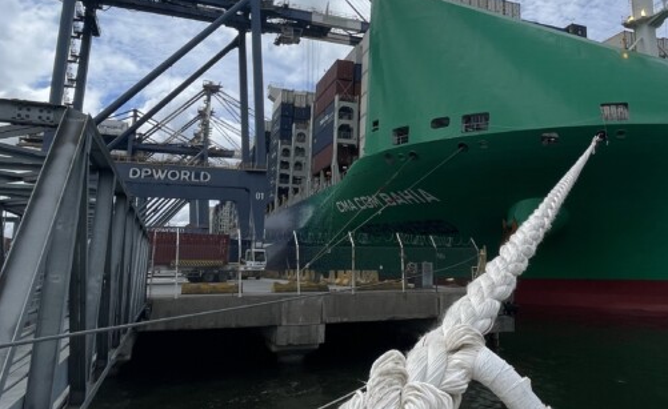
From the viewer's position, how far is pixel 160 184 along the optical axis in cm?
2056

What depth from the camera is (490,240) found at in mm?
17046

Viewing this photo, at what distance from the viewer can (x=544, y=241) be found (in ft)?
52.2

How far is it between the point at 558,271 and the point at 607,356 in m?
5.67

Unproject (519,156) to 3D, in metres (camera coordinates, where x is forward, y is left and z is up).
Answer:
(14.17, -5.06, 1.31)

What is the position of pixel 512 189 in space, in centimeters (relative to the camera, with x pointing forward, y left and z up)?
(1521, -522, 43)

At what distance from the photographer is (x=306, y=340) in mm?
11046

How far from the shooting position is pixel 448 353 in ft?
6.16

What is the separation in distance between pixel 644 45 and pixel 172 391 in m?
16.8

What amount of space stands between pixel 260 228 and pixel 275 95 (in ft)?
83.0

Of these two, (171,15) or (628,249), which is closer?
(628,249)

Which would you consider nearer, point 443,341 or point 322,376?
point 443,341

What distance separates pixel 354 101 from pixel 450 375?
25.9 metres

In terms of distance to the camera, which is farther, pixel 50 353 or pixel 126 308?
pixel 126 308

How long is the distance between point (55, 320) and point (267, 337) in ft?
26.6

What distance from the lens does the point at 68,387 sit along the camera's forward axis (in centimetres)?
597

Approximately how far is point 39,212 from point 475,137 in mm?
12211

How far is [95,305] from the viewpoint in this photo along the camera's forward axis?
5.91m

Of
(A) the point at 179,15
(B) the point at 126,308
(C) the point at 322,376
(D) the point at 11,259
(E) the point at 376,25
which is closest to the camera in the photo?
(D) the point at 11,259

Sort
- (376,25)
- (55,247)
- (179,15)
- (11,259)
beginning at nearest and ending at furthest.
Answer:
1. (11,259)
2. (55,247)
3. (376,25)
4. (179,15)

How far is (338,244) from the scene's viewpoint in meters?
17.3

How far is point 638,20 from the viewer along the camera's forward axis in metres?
16.7

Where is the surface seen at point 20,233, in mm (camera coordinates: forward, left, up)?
(3498, 1756, -159)
